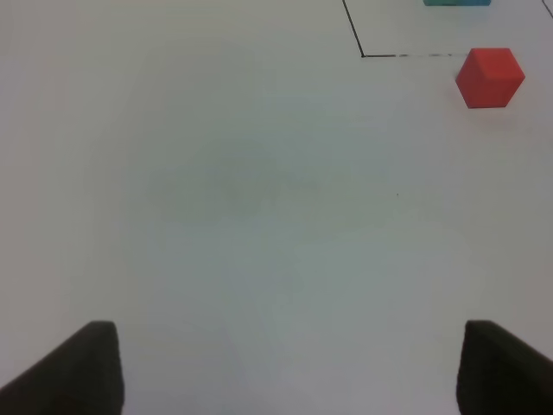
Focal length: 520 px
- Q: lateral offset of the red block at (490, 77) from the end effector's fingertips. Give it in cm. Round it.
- The left-right offset of the red block at (490, 77) with respect to the end effector is 19 cm to the right.
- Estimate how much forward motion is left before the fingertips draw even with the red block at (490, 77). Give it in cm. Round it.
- Depth-wise, along the approach, the red block at (490, 77) lies in front of the fingers by 38 cm.
